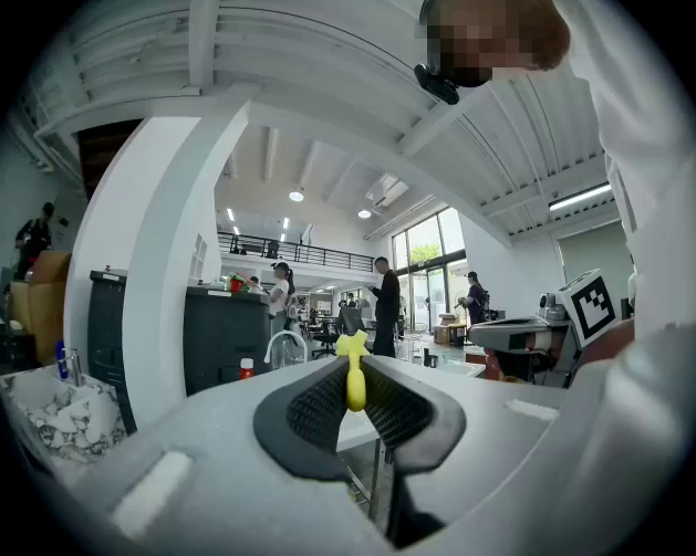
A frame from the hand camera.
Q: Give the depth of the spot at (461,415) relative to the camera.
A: 42 mm
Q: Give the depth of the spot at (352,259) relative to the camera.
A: 7226 mm
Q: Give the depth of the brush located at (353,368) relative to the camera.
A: 99 mm
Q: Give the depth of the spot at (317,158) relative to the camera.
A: 4262 mm
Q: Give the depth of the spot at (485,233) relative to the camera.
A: 3496 mm
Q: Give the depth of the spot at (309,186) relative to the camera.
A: 5447 mm
